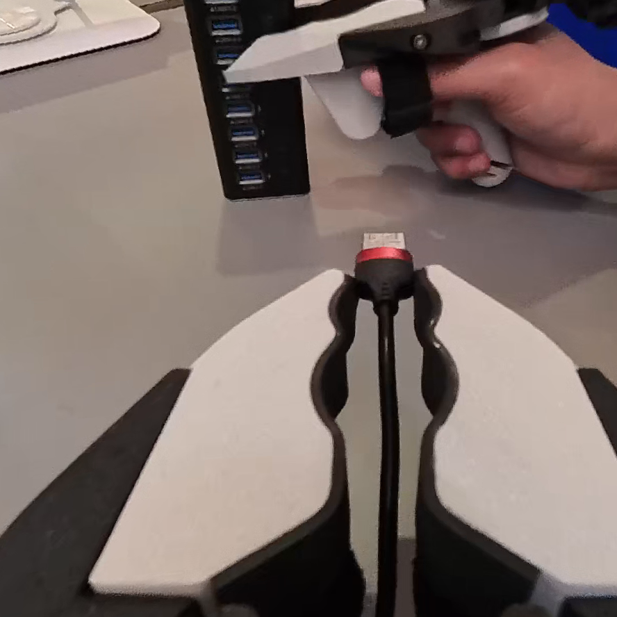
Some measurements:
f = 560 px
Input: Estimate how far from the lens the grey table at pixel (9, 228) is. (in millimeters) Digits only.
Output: 336
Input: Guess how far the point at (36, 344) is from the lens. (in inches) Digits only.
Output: 10.7
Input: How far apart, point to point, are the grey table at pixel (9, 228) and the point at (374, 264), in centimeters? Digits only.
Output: 26.9
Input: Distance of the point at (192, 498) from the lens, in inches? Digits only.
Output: 2.9
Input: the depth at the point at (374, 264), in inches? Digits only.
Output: 5.3
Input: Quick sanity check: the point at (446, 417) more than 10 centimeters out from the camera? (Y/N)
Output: N
